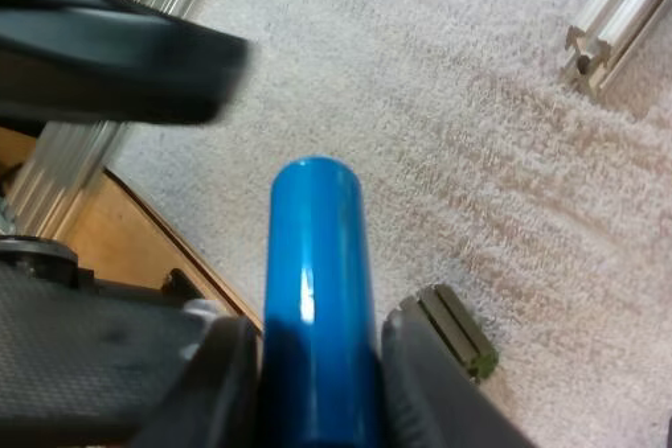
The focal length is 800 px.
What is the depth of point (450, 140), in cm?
44.0
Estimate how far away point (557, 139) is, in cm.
40.0
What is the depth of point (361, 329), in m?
0.110
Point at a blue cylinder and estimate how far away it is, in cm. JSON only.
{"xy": [319, 395], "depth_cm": 10.0}
